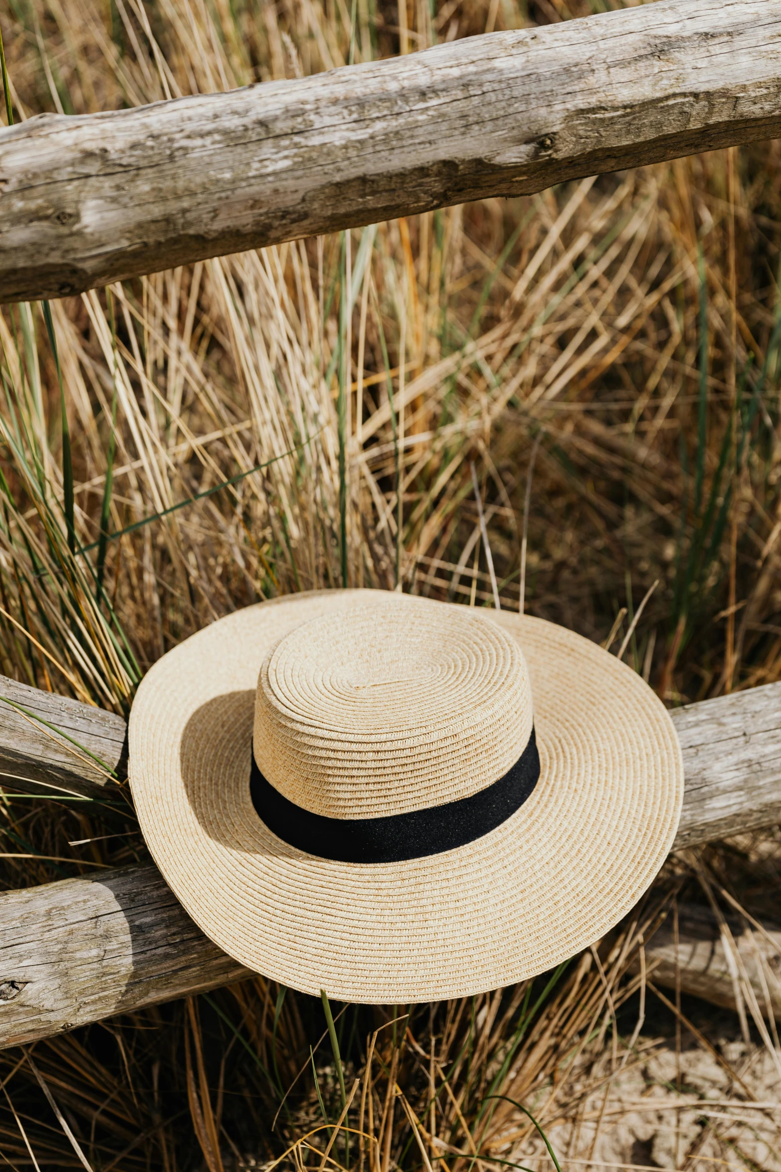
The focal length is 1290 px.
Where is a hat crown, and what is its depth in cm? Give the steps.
Pixel: (391, 708)
Opposite edges: (253, 736), (527, 684)
Size in pixels = √((527 - 253)² + (736 - 684)²) = 279 px
Actual size ≈ 18.0 cm
Depth = focal length · actual size / size in pixels = 1290 · 18.0 / 279 = 83.2 cm
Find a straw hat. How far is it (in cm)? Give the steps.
Pixel: (401, 791)
Opposite edges: (130, 772), (678, 815)
Size in pixels = √((678 - 130)² + (815 - 772)²) = 550 px
Actual size ≈ 36.0 cm
Depth = focal length · actual size / size in pixels = 1290 · 36.0 / 550 = 84.4 cm
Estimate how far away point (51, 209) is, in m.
0.65
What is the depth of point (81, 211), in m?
0.66
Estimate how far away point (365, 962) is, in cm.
79.2
